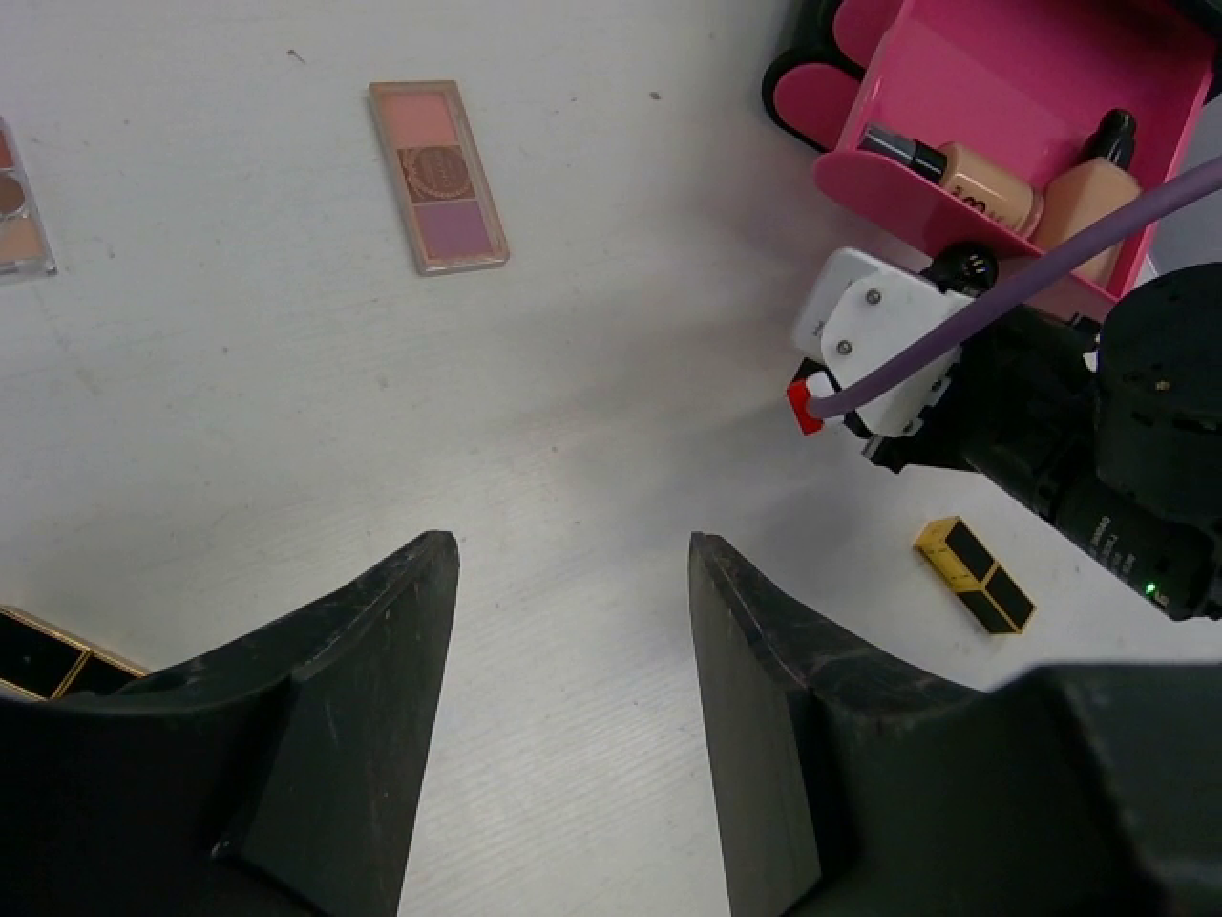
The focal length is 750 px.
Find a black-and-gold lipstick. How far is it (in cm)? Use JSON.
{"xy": [976, 574], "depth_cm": 42.8}
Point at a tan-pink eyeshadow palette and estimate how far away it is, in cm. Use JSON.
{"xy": [438, 176], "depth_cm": 38.5}
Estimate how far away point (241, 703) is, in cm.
6.4
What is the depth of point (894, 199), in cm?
34.2
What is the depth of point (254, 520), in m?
0.321
